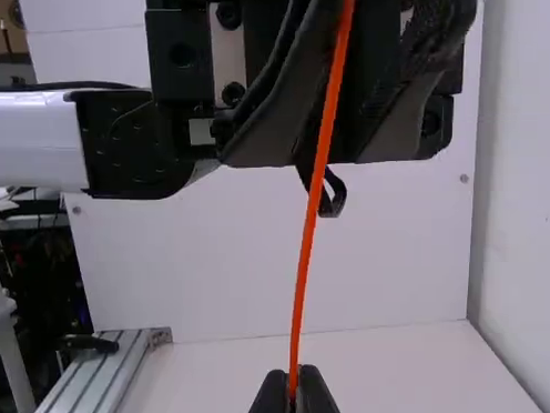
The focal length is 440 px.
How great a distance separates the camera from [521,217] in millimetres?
711

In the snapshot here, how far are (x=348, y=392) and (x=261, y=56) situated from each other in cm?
68.6

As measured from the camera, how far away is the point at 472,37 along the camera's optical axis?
2.472 ft

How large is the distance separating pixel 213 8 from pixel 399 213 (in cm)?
75.1

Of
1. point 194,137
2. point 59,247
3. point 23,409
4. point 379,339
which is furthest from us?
point 59,247

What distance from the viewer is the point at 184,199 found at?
2.695ft

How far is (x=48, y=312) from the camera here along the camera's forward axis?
1926 millimetres

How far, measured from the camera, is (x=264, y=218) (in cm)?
83.1

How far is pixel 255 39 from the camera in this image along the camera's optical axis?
128 mm

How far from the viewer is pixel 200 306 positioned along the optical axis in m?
0.879

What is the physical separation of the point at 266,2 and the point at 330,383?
71.4 cm

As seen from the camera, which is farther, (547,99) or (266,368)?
(266,368)

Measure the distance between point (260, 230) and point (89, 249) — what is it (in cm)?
33.3

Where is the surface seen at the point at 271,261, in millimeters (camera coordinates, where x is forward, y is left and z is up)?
(854, 7, -109)

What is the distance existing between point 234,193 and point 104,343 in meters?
0.375

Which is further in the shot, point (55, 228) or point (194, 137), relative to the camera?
point (55, 228)

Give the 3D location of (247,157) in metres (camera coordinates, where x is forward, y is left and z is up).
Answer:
(0.133, 0.008, 0.015)

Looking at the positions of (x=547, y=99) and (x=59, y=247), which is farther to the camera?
(x=59, y=247)

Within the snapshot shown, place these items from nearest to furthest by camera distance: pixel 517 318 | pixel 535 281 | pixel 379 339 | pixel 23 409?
pixel 535 281, pixel 517 318, pixel 379 339, pixel 23 409

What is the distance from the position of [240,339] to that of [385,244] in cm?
35.6

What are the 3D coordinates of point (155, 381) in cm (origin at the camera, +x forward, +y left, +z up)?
(77.8, 21.6, -31.7)

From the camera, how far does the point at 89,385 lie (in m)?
0.725

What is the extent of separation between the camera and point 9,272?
1.818 m
